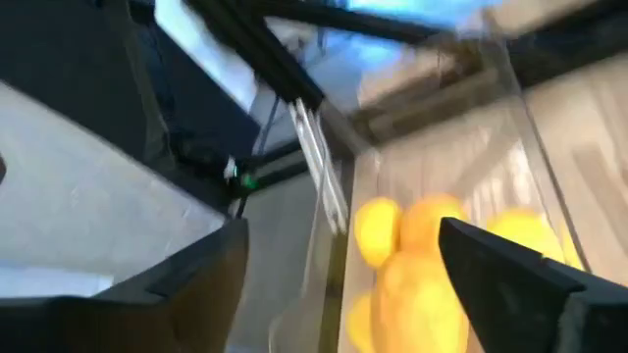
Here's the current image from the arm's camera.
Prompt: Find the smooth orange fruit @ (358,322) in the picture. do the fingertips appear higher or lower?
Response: The fingertips are higher in the picture.

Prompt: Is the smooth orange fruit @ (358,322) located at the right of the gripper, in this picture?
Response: Yes

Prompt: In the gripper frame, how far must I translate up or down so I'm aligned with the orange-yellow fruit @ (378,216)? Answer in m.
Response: Shift 0.073m down.

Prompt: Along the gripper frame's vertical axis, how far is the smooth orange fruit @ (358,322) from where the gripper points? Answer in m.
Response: Move the gripper 0.132m down.

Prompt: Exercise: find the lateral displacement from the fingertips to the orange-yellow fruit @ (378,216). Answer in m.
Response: Best guess: 0.040m to the right.

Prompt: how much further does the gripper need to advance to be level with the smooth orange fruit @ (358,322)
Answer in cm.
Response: Roughly 9.3cm.

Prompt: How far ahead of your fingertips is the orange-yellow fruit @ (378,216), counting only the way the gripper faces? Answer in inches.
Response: Close to 6.0in.

